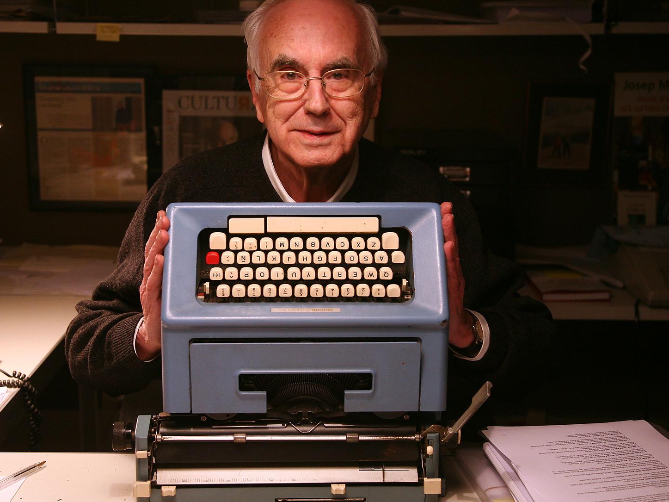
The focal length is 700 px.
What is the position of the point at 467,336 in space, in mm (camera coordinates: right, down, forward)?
(217, 139, 1154)

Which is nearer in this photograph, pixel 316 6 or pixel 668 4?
pixel 316 6

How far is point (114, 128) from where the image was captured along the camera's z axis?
2386 millimetres

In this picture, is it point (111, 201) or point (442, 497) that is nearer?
point (442, 497)

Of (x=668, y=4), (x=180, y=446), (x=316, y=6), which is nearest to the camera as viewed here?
(x=180, y=446)

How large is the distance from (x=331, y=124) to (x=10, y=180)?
1.59m

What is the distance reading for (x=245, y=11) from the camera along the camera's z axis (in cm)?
198

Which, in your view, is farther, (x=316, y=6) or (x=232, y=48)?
(x=232, y=48)

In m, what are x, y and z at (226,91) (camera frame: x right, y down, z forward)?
(-0.37, -0.54, 2.36)

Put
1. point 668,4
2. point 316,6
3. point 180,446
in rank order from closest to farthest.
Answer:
point 180,446
point 316,6
point 668,4

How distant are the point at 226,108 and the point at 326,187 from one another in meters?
1.03

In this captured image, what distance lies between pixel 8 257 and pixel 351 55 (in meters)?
1.54

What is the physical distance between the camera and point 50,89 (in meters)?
2.36

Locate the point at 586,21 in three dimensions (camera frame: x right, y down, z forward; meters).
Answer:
(0.71, -0.65, 2.02)

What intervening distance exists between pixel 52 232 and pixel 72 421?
2.22ft

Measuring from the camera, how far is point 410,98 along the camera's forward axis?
2.42 metres

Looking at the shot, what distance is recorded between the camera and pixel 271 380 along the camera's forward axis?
968mm

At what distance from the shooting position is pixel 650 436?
3.52 ft

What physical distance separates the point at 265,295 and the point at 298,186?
0.55 m

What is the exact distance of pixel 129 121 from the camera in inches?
93.8

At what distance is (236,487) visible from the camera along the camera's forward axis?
0.94 meters

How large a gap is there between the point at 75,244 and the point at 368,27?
60.7 inches

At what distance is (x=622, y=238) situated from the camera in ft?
7.09
